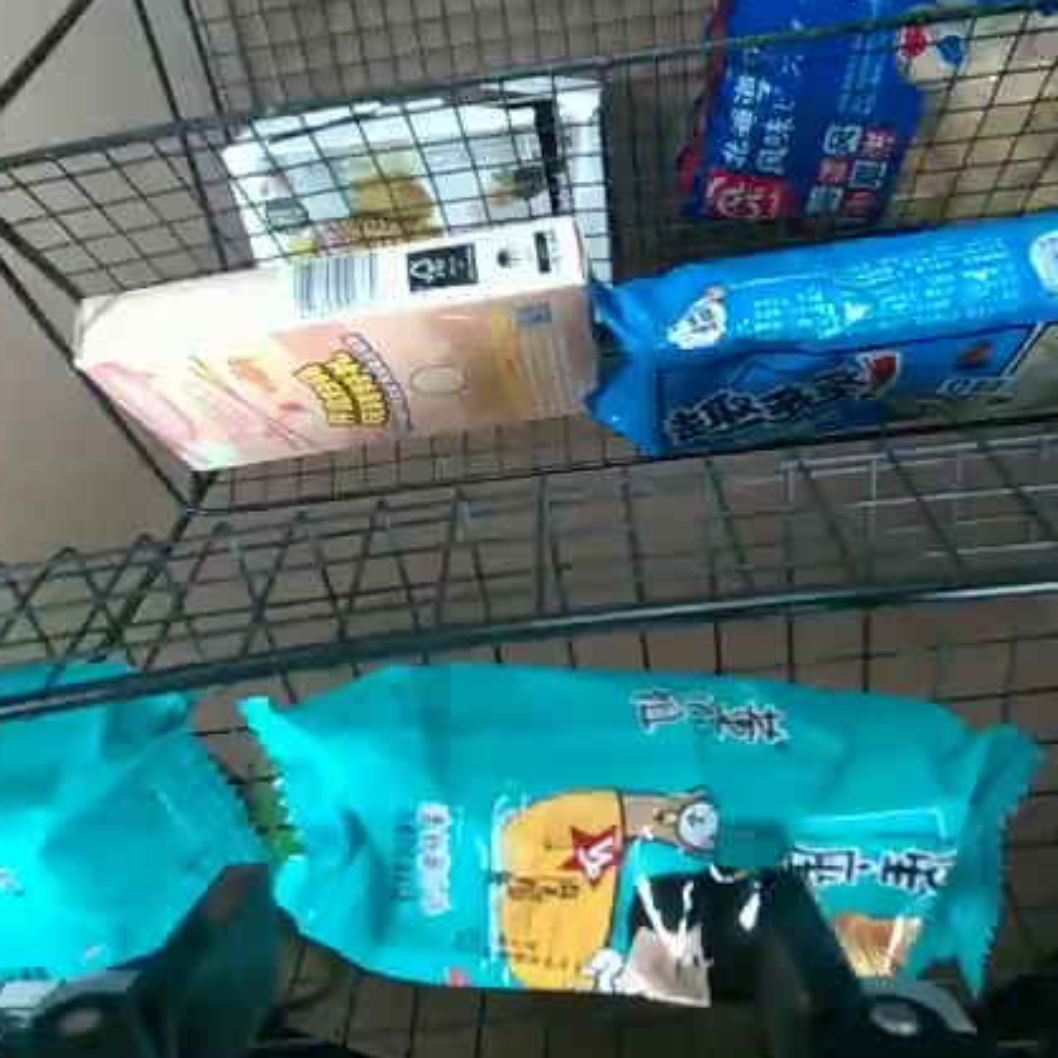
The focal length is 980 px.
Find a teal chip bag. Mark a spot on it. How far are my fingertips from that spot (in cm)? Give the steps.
Where the fingertips would meet: pixel (521, 889), depth ≈ 15.6 cm
Teal chip bag: pixel (512, 826), depth ≈ 14.3 cm
Ahead = object depth - fingertip depth = 14.3 - 15.6 = -1.3 cm
Right of the fingertips ≈ -0.1 cm
Down from the fingertips ≈ -1.4 cm
Distance = √(ahead² + right² + down²) = √((-1.3)² + (-0.1)² + (-1.4)²) = 1.9 cm
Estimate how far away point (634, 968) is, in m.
0.148
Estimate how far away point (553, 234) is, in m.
0.285
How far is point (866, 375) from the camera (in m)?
0.300
